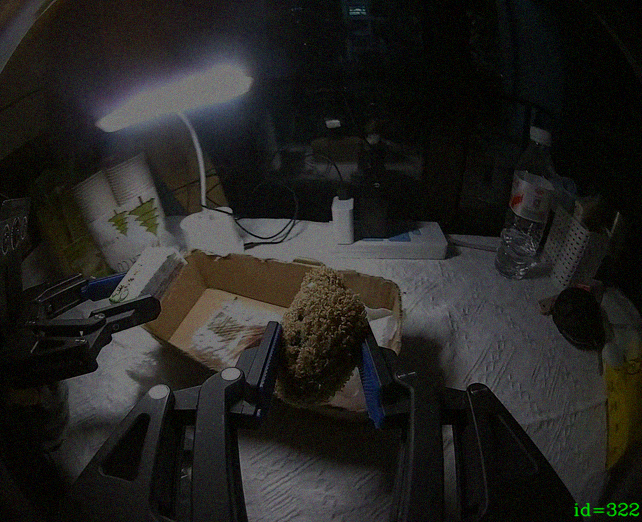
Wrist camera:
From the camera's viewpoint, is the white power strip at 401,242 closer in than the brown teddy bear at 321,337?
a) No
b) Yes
a)
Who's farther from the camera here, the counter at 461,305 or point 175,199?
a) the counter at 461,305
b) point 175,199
b)
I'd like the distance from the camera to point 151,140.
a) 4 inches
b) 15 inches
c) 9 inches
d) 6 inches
b)
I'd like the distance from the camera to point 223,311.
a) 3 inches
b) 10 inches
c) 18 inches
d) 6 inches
b)
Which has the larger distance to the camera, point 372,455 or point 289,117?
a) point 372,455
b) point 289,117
b)
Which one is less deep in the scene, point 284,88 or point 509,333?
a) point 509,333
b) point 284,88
a)
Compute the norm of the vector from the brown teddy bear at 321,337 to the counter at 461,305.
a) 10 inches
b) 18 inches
a)
